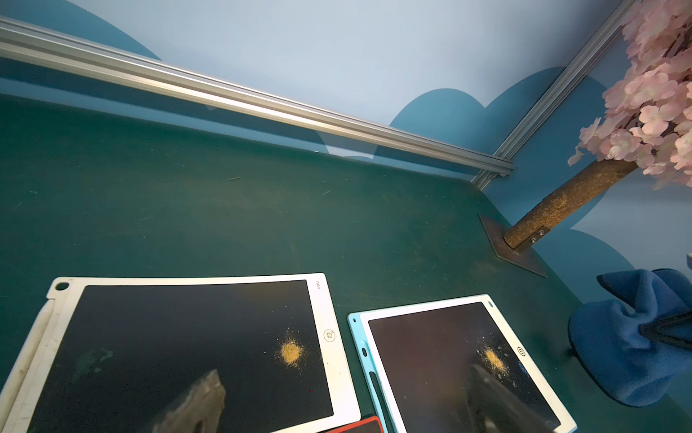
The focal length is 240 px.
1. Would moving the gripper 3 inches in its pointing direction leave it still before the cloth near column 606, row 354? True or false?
True
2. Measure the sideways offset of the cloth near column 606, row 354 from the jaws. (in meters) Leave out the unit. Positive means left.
-0.353
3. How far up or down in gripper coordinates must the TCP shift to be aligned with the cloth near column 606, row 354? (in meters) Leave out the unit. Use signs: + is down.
+0.187
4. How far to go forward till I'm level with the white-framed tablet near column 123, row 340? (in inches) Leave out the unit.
3.0
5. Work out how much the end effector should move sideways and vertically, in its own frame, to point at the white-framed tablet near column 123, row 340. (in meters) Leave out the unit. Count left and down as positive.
[+0.178, +0.072]
